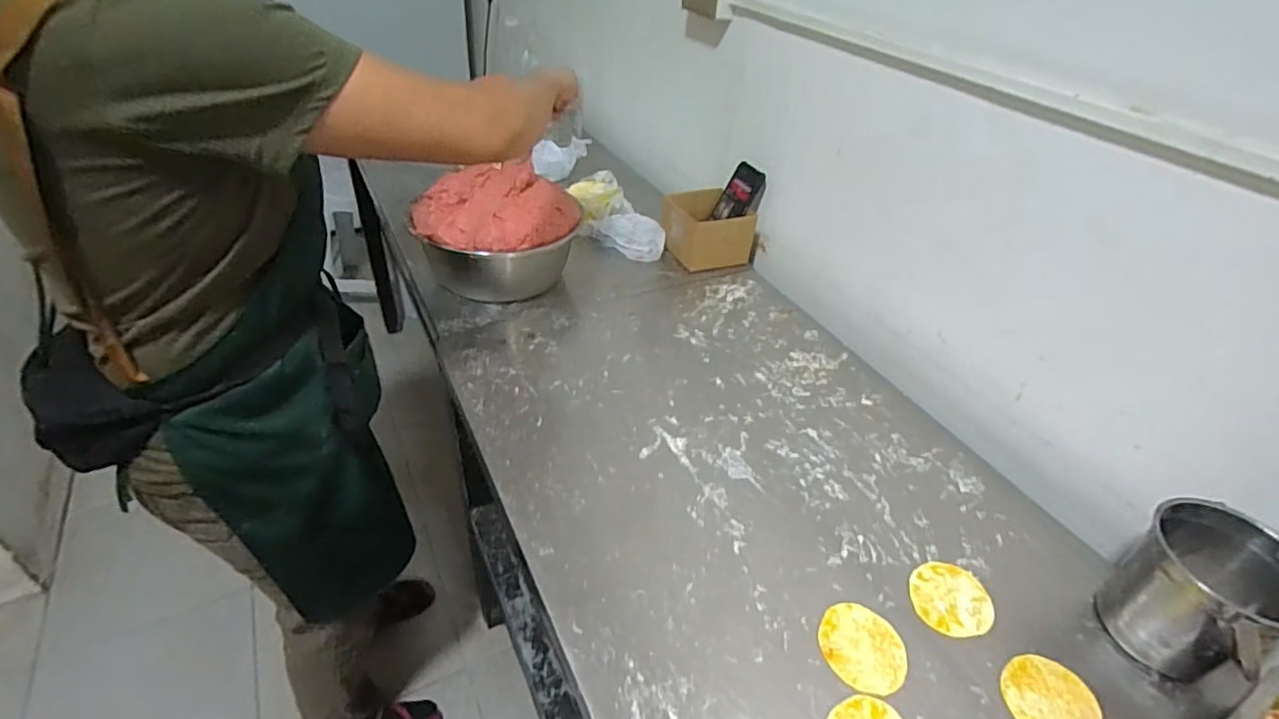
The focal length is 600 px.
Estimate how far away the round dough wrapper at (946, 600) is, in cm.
65.2
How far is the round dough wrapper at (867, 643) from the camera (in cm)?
60.3
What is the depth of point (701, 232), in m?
1.131
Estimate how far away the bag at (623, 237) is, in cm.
119.4
